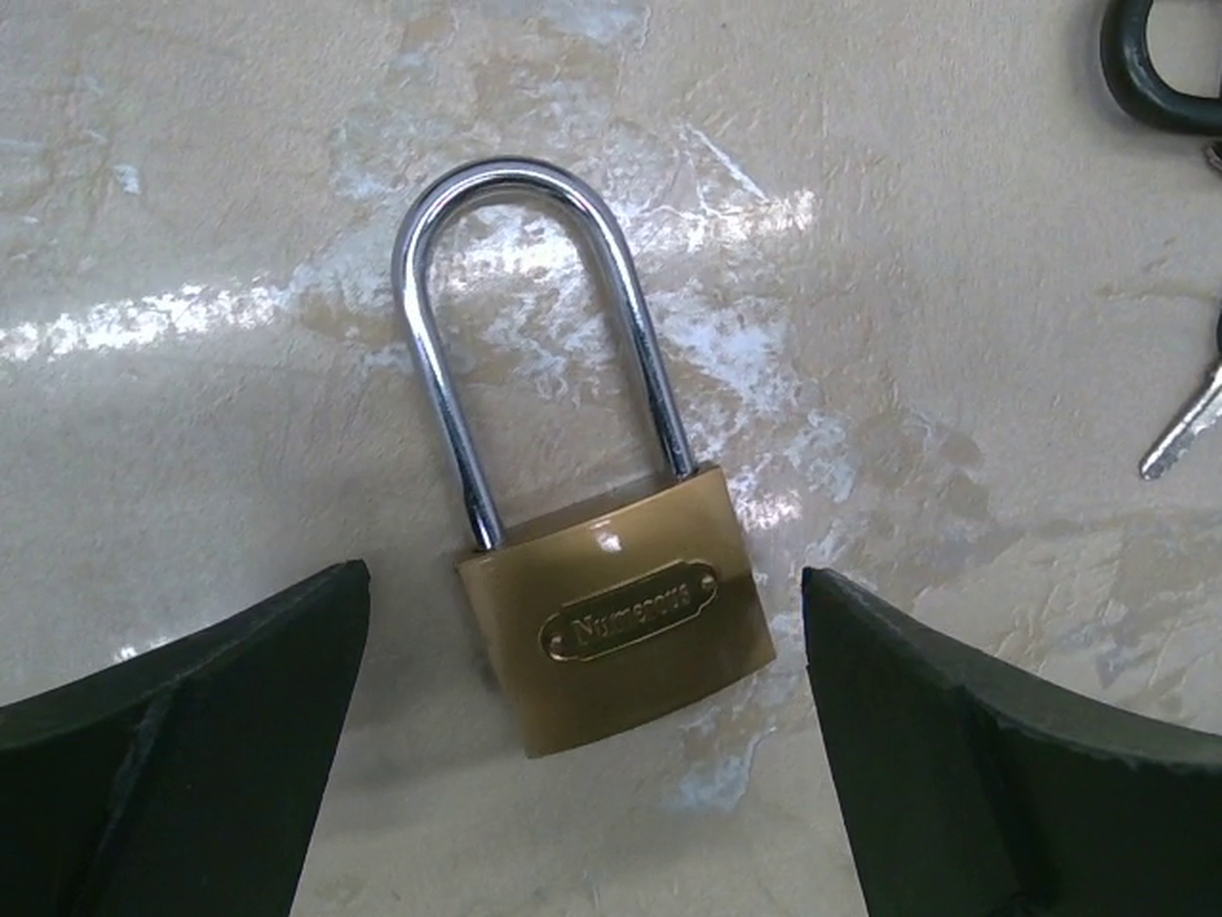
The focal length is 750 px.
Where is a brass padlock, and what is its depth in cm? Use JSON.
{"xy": [617, 602], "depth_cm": 14.6}
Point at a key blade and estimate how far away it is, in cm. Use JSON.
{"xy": [1173, 440], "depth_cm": 18.6}
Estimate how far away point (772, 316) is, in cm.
16.2
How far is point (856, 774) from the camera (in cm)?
11.4
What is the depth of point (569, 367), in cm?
15.4
